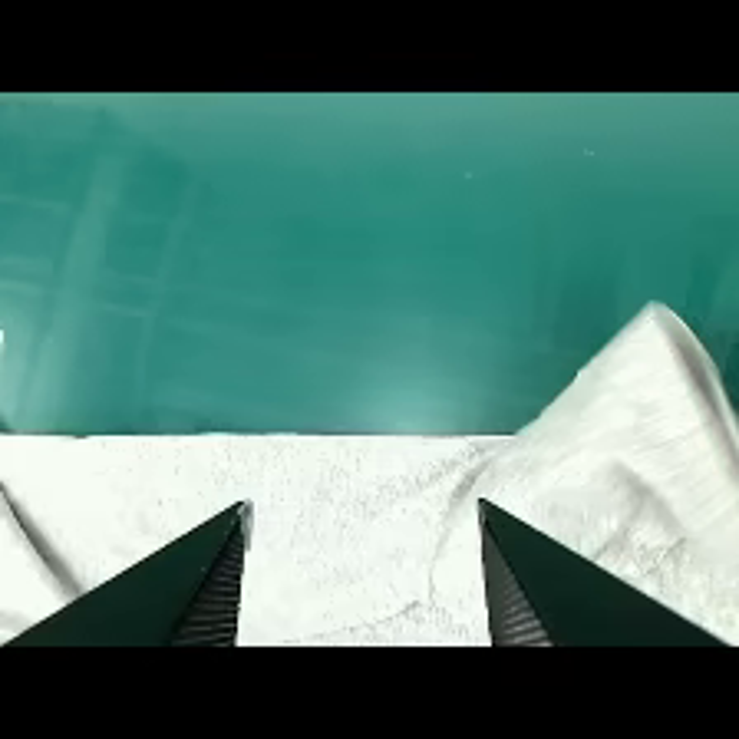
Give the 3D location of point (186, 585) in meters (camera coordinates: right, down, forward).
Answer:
(-0.022, 0.028, 0.122)

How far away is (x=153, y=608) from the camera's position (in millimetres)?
113

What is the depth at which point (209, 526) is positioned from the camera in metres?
0.149

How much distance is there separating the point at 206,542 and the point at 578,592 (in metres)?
0.066

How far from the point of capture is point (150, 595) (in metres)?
0.117

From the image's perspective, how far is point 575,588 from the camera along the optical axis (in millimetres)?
125

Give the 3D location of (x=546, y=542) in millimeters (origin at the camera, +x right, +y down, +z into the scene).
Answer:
(43, 25, 145)

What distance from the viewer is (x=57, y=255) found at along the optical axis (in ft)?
1.643

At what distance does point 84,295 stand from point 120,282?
0.026 m

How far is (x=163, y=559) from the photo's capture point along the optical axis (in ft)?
0.431

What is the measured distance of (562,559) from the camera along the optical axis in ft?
0.450

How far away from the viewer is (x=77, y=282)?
504 mm

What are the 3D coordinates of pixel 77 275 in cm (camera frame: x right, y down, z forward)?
(-16.2, -9.0, 50.4)

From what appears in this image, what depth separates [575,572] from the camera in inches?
5.17
